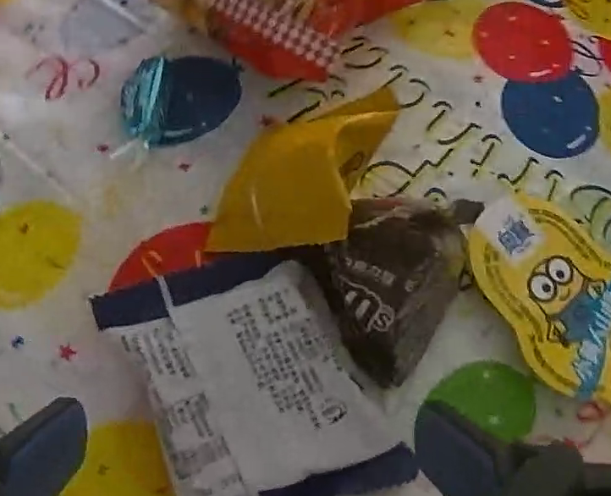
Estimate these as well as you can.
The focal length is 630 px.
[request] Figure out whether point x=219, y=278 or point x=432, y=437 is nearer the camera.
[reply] Point x=432, y=437
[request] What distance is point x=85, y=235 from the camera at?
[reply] Roughly 19.7 cm
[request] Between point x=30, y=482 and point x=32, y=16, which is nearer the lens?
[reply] Point x=30, y=482
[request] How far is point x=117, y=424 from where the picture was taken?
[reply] Roughly 17.2 cm
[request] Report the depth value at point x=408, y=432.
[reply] Roughly 17.7 cm
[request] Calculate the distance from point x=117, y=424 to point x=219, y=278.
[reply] Roughly 5.2 cm
